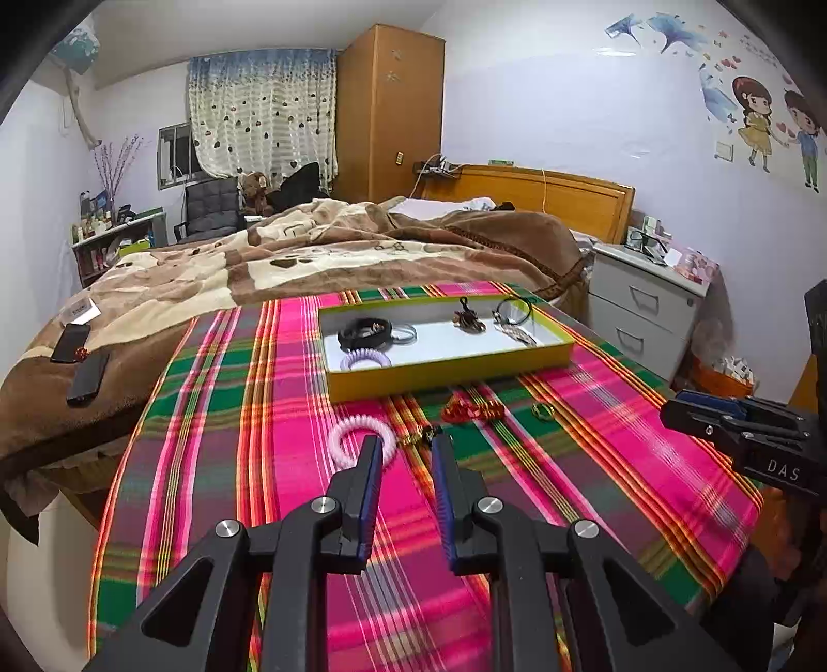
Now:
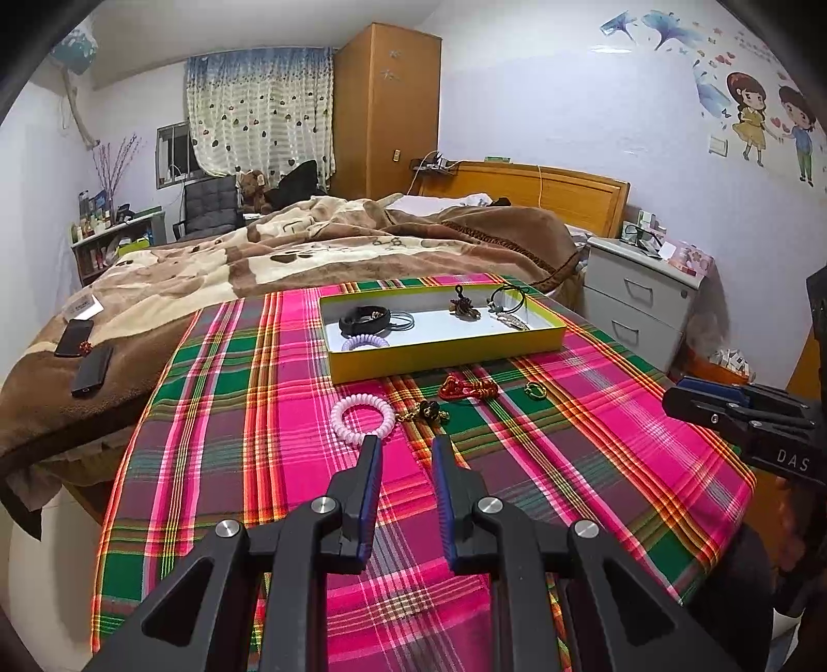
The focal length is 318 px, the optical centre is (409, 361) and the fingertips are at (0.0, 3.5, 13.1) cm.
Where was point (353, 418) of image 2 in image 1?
[351, 443]
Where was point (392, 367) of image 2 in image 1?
[393, 386]
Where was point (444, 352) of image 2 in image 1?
[448, 370]
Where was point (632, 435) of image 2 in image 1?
[642, 458]
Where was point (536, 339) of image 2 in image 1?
[544, 355]
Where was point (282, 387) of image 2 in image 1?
[278, 406]
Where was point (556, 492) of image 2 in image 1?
[564, 522]
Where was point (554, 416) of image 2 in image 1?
[562, 440]
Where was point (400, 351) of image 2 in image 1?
[402, 370]
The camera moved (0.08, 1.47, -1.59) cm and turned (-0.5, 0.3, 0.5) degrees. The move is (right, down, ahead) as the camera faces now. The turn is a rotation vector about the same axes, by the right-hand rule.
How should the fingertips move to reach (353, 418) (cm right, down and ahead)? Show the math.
Match in image 1: (351, 443)
Lens distortion: small
With the camera's turn undone = (351, 443) rotated by (0.5, -0.3, -0.5) degrees = (350, 441)
Disparity in y = 441 − 418 = 23 px
Pixels from centre = 441 − 361 = 80 px
Depth = (focal length × move down − pixels from centre × move ahead) / disparity = (318 × 1.47 − 80 × (-1.59)) / 23 = (467.46 − (-127.2)) / 23 = 594.66 / 23 = 25.9 cm
Right of the camera ≈ -4.7 cm
Down from the camera ≈ 4.7 cm
From the fingertips = (right, down, depth) − fingertips = (-4.7, 4.7, 25.9) − (0.0, 3.5, 13.1) = (-4.7, 1.2, 12.8) cm
Between the fingers? no
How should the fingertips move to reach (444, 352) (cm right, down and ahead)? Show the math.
Match in image 1: (448, 370)
Lens distortion: small
With the camera's turn undone = (448, 370) rotated by (0.5, -0.3, -0.5) degrees = (446, 367)
Disparity in y = 367 − 352 = 15 px
Pixels from centre = 367 − 361 = 6 px
Depth = (focal length × move down − pixels from centre × move ahead) / disparity = (318 × 1.47 − 6 × (-1.59)) / 15 = (467.46 − (-9.54)) / 15 = 477 / 15 = 31.8 cm
Right of the camera = (x − centre x) × depth / focal length = (444 − 409) × 31.8 / 318 = 3.5 cm
Down from the camera = (y − centre y) × depth / focal length = (352 − 361) × 31.8 / 318 = -0.9 cm
From the fingertips = (right, down, depth) − fingertips = (3.5, -0.9, 31.8) − (0.0, 3.5, 13.1) = (3.5, -4.4, 18.7) cm
Between the fingers? no
